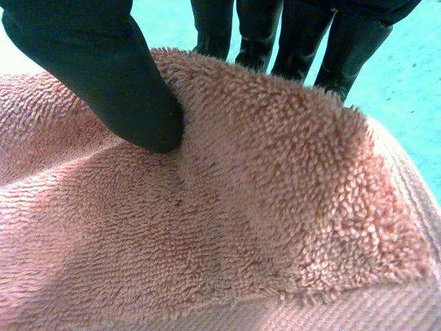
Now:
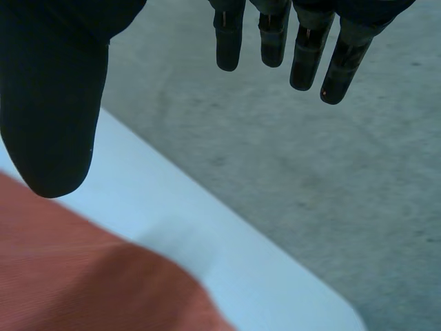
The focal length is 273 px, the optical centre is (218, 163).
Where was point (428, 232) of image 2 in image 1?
out of view
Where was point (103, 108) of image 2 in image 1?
hidden
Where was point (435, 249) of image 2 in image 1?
out of view
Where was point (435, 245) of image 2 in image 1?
out of view
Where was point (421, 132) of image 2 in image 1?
out of view
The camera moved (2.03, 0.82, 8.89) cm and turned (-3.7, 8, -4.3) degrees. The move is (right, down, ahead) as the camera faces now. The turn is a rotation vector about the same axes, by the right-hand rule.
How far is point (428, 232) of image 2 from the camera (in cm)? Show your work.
Match in image 1: out of view, so can't triangulate
Estimated depth ≈ 52.6 cm
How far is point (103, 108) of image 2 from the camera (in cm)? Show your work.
Match in image 1: hidden, so can't triangulate
Estimated depth ≈ 65.2 cm
